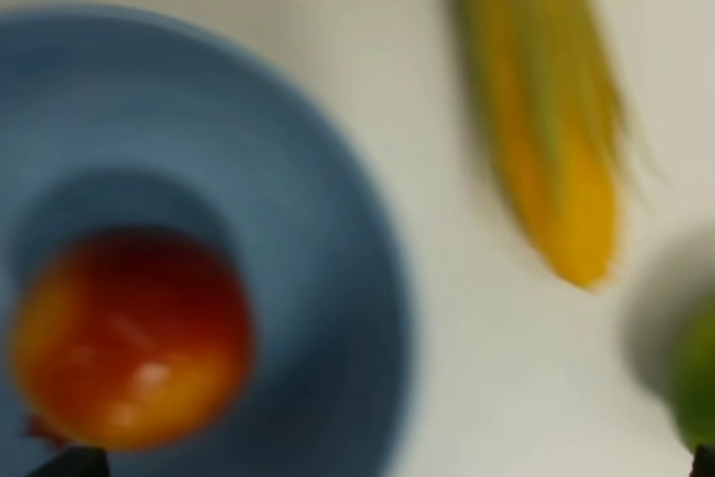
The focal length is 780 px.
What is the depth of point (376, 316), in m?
0.256
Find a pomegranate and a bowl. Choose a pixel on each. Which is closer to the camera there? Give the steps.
Pomegranate: at (130, 337), depth ≈ 23.7 cm
Bowl: at (356, 257), depth ≈ 26.5 cm
Comparison: 23.7 < 26.5
Answer: pomegranate
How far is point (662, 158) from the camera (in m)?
0.317
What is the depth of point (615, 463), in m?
0.333
